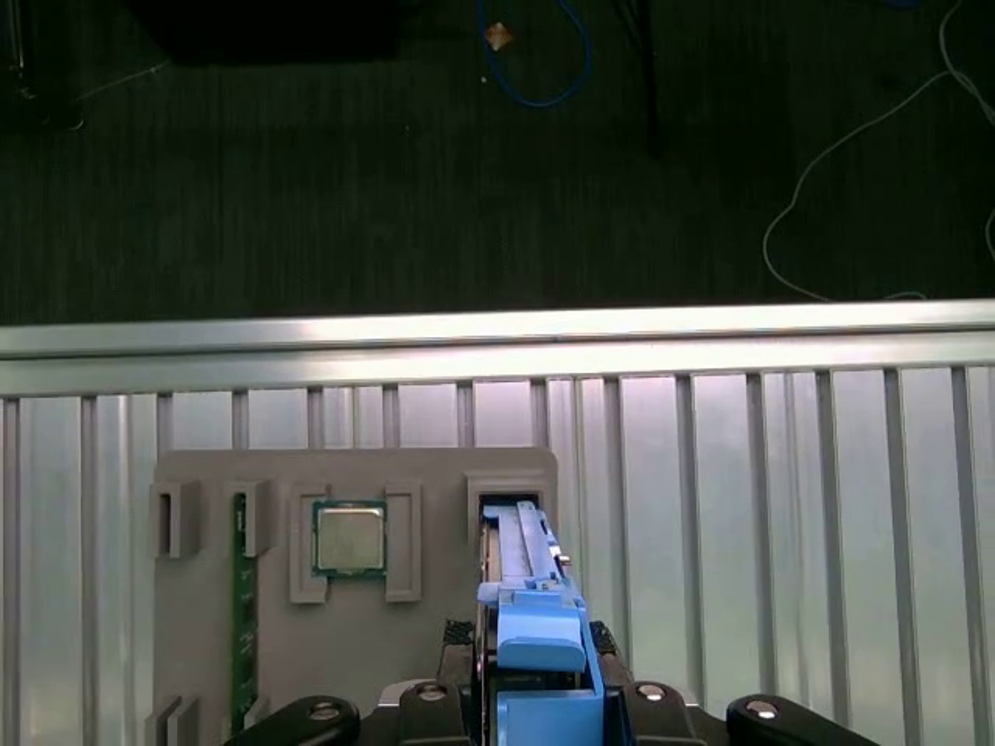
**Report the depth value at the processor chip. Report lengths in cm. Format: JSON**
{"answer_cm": 30.4}

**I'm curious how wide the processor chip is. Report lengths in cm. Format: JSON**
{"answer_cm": 3.4}

